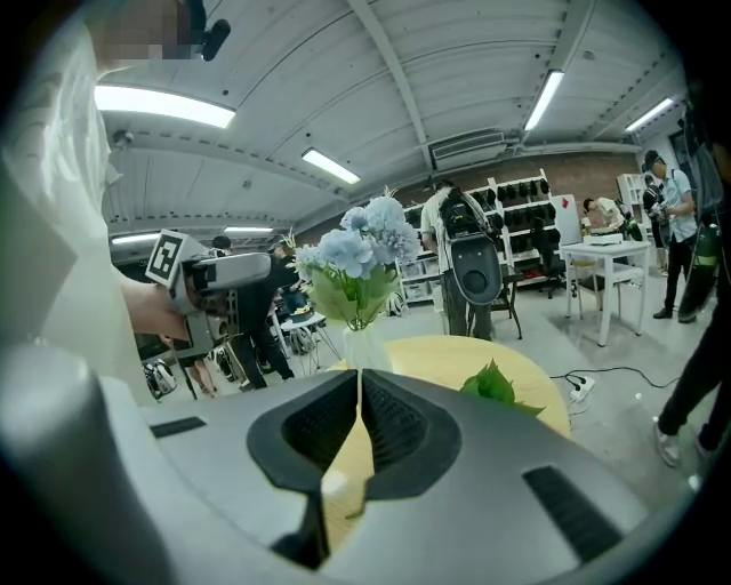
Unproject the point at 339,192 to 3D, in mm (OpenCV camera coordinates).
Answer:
(-539, -2053, 3535)

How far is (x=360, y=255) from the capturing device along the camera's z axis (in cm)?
18.7

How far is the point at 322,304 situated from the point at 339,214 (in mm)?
4346

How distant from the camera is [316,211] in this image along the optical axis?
4.36 meters

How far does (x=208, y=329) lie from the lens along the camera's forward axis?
15.9 cm

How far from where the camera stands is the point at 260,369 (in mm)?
1873

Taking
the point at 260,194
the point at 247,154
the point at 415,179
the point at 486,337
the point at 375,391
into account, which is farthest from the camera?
the point at 415,179

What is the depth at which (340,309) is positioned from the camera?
0.712 feet

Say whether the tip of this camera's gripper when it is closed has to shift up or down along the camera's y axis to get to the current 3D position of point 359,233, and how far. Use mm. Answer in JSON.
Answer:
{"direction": "up", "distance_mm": 113}

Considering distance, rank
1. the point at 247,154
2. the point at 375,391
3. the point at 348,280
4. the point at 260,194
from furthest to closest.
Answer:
the point at 260,194 → the point at 247,154 → the point at 348,280 → the point at 375,391

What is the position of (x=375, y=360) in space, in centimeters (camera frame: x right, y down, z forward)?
(1.5, 10.6, 23.0)

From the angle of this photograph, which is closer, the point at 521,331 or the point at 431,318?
the point at 521,331

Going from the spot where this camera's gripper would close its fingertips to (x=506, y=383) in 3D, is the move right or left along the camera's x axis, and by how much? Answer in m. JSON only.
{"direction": "right", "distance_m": 0.194}

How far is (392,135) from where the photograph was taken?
2.12 metres

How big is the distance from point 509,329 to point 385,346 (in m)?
1.78

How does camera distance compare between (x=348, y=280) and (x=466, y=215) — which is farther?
(x=466, y=215)

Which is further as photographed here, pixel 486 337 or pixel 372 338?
pixel 486 337

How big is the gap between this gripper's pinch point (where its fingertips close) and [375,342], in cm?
13.5

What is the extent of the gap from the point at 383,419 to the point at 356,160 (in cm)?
342.8

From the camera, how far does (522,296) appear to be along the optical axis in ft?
6.93

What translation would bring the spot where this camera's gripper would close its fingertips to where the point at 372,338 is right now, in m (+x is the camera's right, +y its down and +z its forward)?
(0.019, 0.023, 0.130)

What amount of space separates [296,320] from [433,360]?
134.1cm

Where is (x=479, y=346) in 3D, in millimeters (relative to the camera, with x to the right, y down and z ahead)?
(334, 179, 430)

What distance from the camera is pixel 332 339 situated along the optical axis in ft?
8.98

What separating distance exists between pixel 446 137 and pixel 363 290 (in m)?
3.19

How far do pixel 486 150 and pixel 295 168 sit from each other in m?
3.34

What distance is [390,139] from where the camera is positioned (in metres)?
2.22
